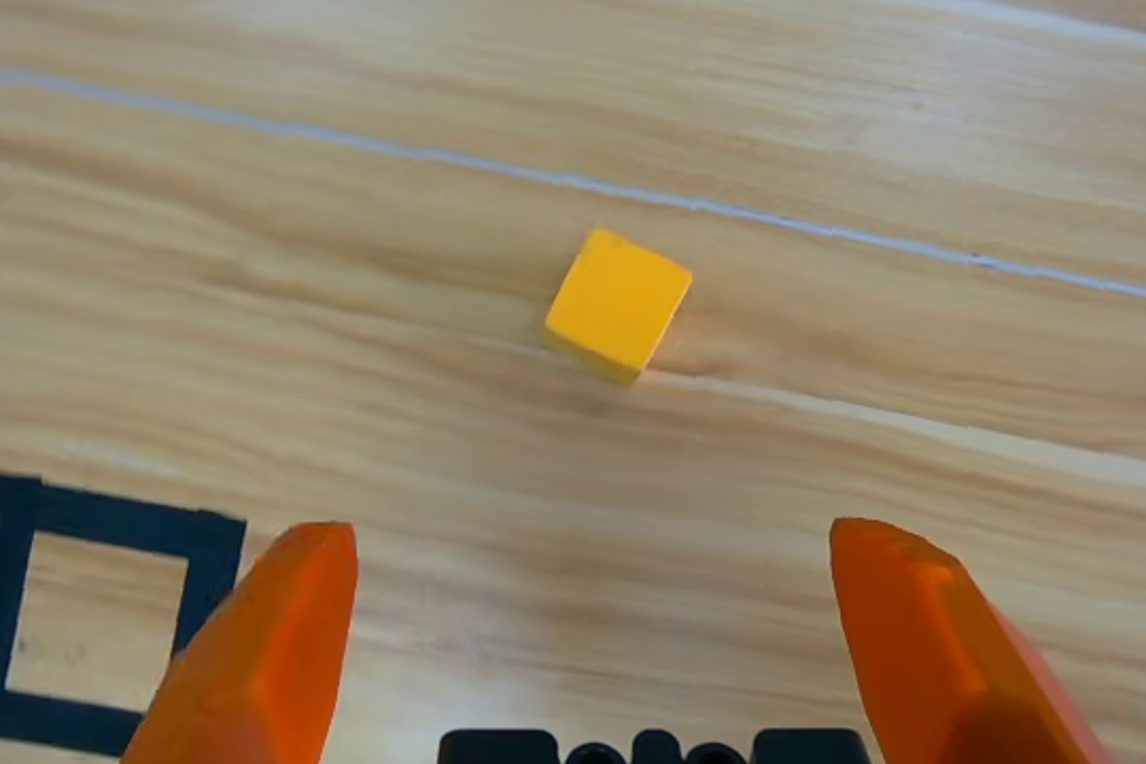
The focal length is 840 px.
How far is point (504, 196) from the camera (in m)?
0.323
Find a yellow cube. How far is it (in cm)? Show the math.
Location: (614, 306)
Opposite edges: (588, 358), (643, 248)
Size in the image = √((643 - 588)² + (358 - 248)²) = 123 px
True size ≈ 4.2 cm
Distance from the camera = focal length × true size / size in the image = 840 × 4.2 / 123 = 28.7 cm
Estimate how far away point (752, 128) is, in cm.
32.3
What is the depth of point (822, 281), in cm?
32.3
